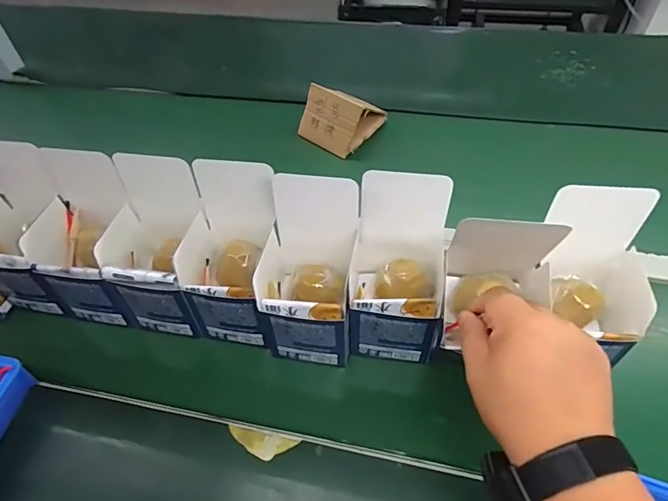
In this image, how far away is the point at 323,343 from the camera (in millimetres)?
444

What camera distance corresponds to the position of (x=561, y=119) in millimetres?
752

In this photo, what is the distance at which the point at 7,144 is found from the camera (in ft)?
1.478

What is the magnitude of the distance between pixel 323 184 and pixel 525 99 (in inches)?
21.46

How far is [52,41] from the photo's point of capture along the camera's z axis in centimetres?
91.5

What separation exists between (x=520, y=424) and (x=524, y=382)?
26mm

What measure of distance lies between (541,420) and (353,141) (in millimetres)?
506

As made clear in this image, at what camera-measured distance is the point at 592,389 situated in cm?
29.6

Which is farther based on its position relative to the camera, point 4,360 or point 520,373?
point 4,360

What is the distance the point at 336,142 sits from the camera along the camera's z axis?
697mm

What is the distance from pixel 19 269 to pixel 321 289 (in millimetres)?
330

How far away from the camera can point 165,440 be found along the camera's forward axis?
1.451 ft

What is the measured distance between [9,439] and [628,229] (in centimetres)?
61.1

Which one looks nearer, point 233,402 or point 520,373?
point 520,373

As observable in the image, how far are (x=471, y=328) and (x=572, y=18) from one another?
7.830 ft

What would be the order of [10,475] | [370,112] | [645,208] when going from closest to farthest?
[645,208], [10,475], [370,112]

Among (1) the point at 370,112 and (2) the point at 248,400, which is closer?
(2) the point at 248,400

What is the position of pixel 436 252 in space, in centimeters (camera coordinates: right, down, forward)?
(9.9, 0.2, 44.6)

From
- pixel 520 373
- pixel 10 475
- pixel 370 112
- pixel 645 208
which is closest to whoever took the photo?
pixel 520 373

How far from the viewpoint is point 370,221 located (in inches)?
17.76

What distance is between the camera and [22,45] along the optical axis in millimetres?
896

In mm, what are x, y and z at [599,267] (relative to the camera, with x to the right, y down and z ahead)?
(254, 16, 442)

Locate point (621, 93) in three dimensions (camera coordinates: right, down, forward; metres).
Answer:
(0.483, -0.265, 0.778)
